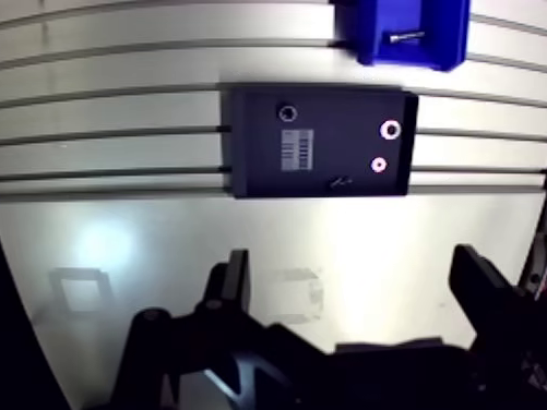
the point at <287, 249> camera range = 21.3 inches
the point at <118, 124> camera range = 18.3 inches
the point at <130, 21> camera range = 16.3 inches
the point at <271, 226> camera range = 20.6 inches
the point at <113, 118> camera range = 18.1 inches
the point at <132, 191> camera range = 19.8 inches
